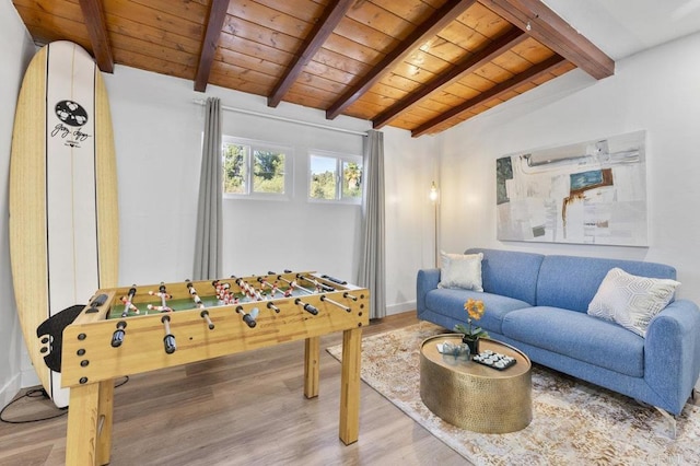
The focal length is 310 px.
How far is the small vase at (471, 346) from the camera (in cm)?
201.4
